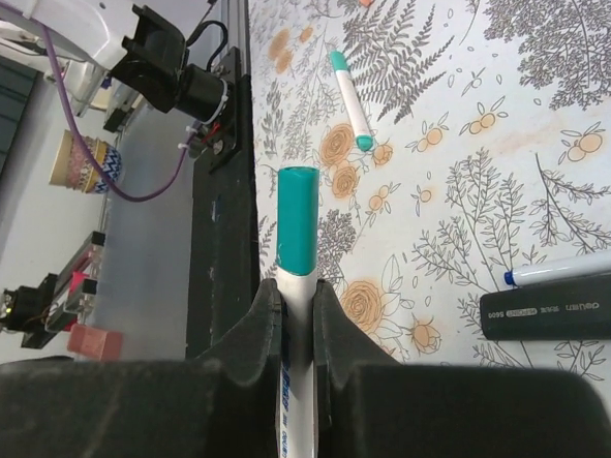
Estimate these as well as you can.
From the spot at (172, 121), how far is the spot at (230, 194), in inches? 12.9
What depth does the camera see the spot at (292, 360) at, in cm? 12.1
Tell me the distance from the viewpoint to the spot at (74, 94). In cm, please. 135.0
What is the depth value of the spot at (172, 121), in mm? 726
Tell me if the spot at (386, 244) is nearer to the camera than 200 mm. no
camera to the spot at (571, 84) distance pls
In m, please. 0.218
